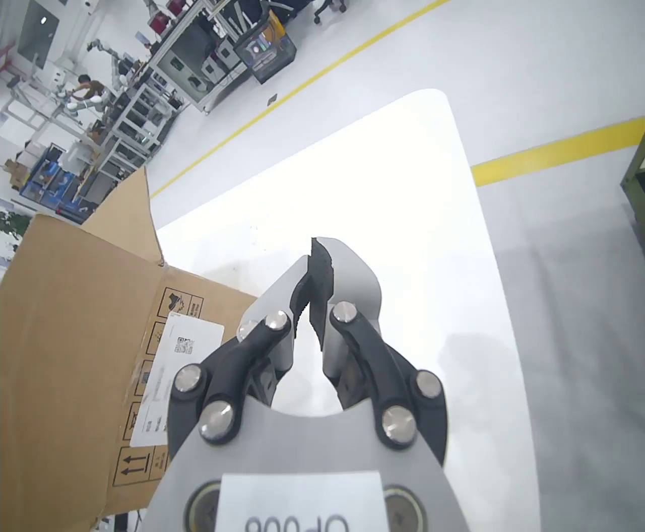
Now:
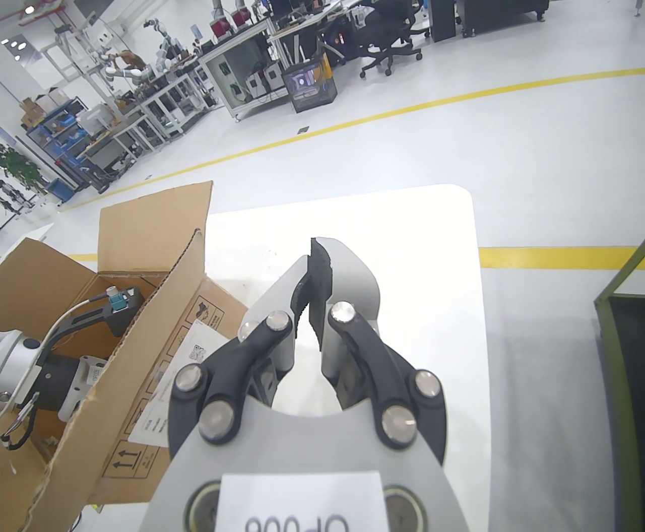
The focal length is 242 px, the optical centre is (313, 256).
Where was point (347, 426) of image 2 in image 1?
on the gripper
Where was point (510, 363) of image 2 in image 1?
[541, 275]
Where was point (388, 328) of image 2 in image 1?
hidden
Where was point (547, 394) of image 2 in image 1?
[588, 297]
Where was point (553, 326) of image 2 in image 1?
[581, 223]
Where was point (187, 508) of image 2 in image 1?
on the gripper
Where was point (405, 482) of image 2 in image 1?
on the gripper
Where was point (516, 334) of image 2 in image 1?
[542, 242]
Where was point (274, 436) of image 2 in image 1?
on the gripper
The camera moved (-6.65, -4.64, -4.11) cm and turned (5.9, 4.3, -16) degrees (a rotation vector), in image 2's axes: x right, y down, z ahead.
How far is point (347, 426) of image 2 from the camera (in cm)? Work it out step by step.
In image 1: it moves with the camera, so can't triangulate
Estimated depth ≈ 5.6 cm
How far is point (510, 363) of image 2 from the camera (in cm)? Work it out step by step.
In image 1: (541, 275)
Lens distortion: too large to triangulate
Estimated depth ≈ 71.0 cm
